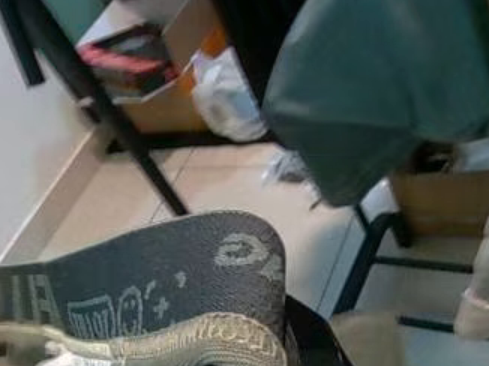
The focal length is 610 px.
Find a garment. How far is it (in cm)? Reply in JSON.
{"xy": [395, 59], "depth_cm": 29.0}
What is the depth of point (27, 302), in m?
0.131
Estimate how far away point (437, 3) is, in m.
0.270
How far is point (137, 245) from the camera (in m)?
0.116
